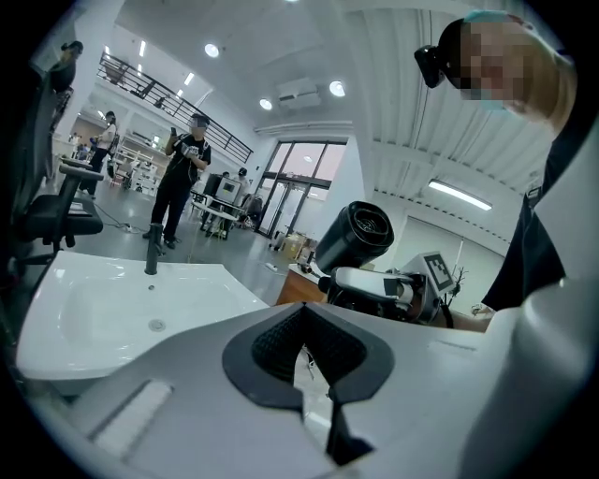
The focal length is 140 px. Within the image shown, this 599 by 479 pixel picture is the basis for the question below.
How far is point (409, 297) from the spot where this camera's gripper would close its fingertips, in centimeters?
12.4

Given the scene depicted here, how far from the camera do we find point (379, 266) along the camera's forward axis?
334.7 centimetres

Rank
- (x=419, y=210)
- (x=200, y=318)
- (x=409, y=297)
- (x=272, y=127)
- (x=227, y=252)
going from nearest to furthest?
1. (x=409, y=297)
2. (x=200, y=318)
3. (x=227, y=252)
4. (x=419, y=210)
5. (x=272, y=127)

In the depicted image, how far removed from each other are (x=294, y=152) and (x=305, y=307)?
6.06 meters

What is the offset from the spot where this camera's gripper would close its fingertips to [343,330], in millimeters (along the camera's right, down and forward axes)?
(15, -1, -44)

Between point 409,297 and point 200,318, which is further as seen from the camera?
point 200,318

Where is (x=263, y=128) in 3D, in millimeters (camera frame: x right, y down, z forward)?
(-1607, -4542, 5052)

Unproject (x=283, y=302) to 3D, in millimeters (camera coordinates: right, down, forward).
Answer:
(-173, 644, 1263)

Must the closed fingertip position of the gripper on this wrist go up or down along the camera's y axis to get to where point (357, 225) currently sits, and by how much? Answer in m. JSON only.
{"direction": "up", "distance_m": 0.063}

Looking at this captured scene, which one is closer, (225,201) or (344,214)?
(344,214)

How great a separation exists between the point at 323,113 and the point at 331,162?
5.872 feet

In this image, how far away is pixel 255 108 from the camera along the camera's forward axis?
4227 mm

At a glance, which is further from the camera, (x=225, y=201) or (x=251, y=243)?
(x=251, y=243)

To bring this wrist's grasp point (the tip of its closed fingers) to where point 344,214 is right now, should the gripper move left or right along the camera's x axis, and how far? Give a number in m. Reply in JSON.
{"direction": "right", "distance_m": 0.041}

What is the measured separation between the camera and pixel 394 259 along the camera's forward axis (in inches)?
126.92

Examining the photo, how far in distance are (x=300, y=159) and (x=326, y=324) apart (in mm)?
5693

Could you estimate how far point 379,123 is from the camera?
146.4 centimetres

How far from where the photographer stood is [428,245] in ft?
9.56

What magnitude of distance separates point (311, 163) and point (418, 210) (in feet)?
12.38

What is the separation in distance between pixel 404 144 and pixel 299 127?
4352 millimetres

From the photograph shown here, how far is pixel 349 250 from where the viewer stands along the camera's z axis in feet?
0.49

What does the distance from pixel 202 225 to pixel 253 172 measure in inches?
146.37

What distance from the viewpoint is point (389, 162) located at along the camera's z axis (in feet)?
7.04

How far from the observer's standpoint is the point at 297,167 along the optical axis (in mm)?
4971

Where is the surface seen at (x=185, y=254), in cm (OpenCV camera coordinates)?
(-144.2, 24.6, 146.7)

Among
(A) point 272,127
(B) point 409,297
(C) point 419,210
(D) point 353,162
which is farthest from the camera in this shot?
(A) point 272,127

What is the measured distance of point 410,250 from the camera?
3.10 metres
